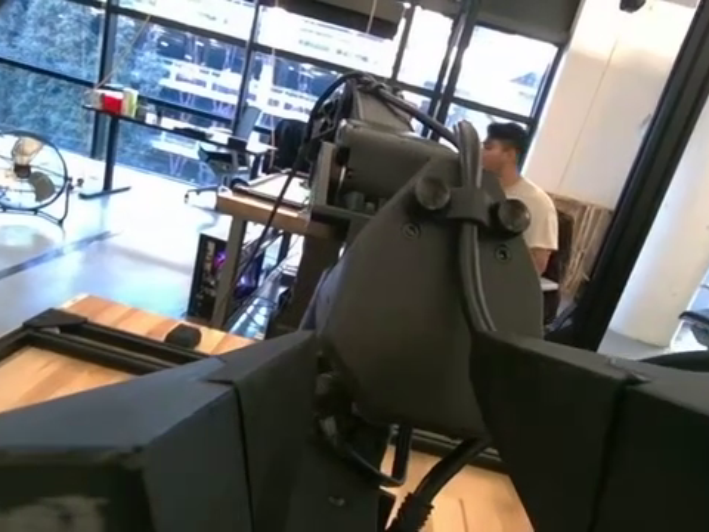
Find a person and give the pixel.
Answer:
(520, 194)

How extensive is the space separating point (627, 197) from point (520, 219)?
1.684ft

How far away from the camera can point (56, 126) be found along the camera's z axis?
181.74 inches

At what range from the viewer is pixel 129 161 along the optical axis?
470.9cm

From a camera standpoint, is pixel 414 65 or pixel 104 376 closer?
pixel 104 376

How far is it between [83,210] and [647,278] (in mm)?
4717

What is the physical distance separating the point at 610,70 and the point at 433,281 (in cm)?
497.9

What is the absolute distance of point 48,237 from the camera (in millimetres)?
3275

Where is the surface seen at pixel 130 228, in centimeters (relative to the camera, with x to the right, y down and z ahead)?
(-180.1, -30.3, 383.3)

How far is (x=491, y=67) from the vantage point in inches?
179.15

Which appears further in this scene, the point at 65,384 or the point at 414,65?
the point at 414,65

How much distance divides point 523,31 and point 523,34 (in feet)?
0.087

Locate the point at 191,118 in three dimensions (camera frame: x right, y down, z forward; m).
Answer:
(-1.572, -1.414, 4.598)

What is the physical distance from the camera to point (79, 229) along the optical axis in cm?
353.3

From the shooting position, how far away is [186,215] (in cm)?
454.5

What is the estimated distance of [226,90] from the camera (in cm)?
453.8

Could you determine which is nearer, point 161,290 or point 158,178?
point 161,290

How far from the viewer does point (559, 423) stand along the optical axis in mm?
66
